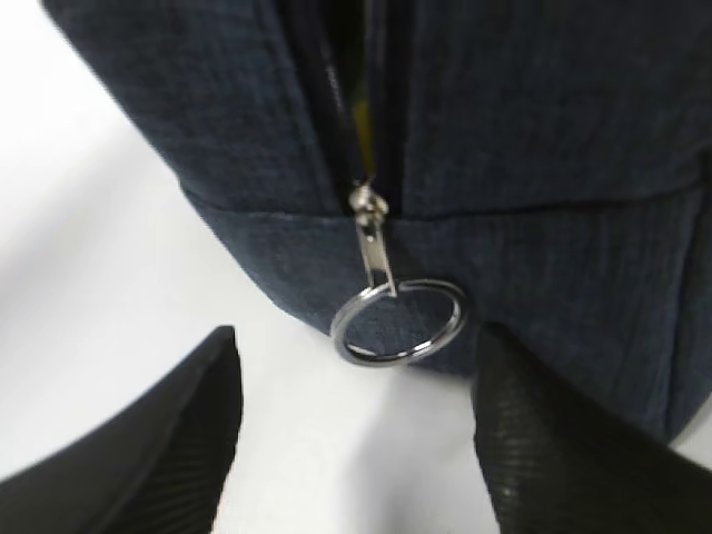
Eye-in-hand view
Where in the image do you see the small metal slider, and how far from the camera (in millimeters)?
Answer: column 364, row 205, 98 millimetres
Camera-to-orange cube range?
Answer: I don't see any orange cube in this image.
